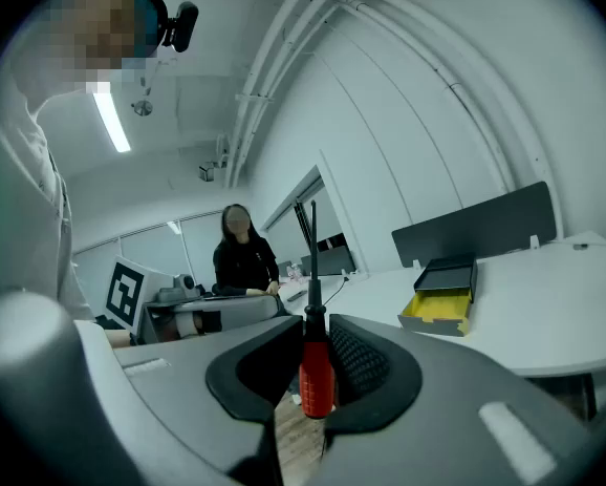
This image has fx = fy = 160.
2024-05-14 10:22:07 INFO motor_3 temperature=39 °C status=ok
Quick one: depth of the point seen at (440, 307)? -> approximately 1.3 ft
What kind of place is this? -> It looks like an office or lab room with white walls, white tables and pipes near the ceiling.
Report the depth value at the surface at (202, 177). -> approximately 9.3 ft
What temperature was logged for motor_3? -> 39 °C
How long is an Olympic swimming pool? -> An Olympic swimming pool is 50 metres long.
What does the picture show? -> A gripper holds a screwdriver with a red and black handle upright in a white room, with an open box on a table to the right and a person in black in the background.
